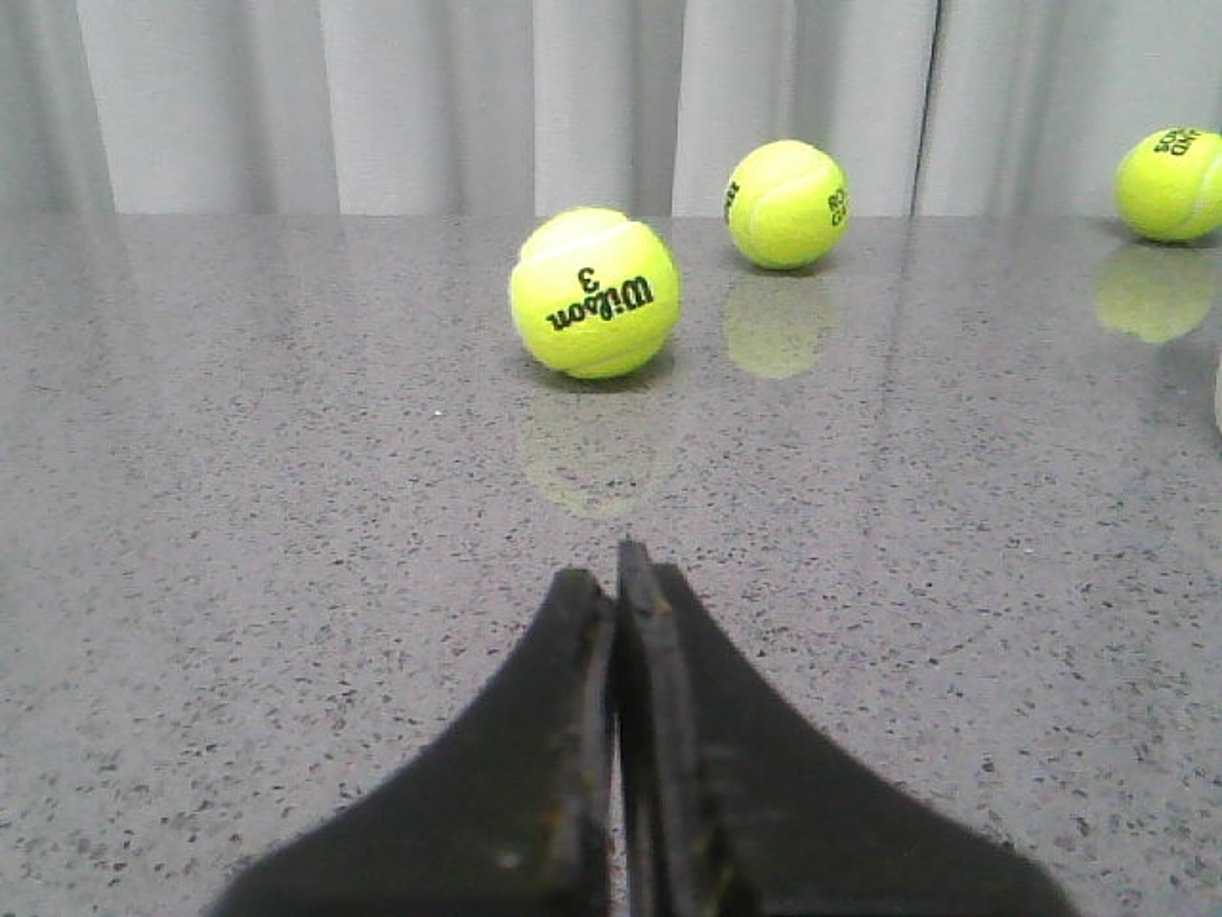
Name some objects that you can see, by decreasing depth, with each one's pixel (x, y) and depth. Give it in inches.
1. yellow tennis ball: [1169, 184]; 21.4 in
2. yellow tennis ball: [785, 203]; 19.7 in
3. yellow tennis ball: [594, 293]; 14.2 in

